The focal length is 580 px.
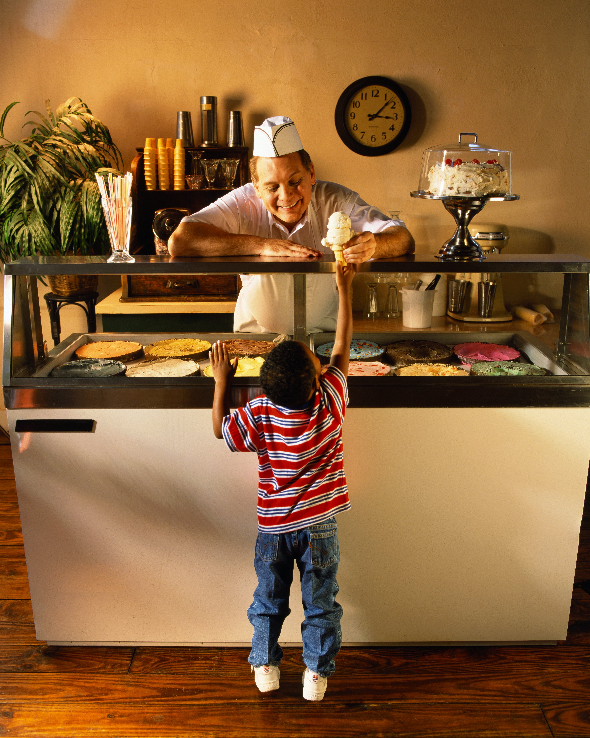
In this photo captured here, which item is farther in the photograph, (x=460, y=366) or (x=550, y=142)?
(x=550, y=142)

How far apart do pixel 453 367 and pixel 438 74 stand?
238 cm

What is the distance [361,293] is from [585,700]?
2.51 m

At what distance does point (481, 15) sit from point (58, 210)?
261cm

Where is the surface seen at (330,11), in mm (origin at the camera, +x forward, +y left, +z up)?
(3328, -203, 2036)

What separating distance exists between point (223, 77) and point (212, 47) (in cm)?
16

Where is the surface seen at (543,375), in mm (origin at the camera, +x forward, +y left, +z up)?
(1713, -728, -18)

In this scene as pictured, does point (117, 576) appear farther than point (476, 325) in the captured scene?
No

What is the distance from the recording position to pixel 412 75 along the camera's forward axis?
342 centimetres

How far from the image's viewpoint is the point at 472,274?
364 cm

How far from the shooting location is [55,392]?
1.70 meters

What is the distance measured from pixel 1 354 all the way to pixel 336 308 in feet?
4.17

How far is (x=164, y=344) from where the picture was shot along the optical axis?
79.2 inches

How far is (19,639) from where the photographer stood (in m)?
1.94

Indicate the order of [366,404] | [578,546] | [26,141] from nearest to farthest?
[366,404] → [578,546] → [26,141]

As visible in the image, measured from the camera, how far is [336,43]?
11.1ft

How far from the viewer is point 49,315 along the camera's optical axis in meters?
3.67

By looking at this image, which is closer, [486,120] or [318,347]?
[318,347]

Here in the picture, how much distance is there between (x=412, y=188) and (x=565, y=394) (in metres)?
2.30

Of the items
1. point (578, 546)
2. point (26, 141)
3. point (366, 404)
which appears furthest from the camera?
point (26, 141)

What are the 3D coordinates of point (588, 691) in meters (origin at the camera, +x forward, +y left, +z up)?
(1.74, -0.87, -0.96)

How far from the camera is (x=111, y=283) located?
375 cm

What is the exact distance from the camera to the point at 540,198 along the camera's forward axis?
3631 mm
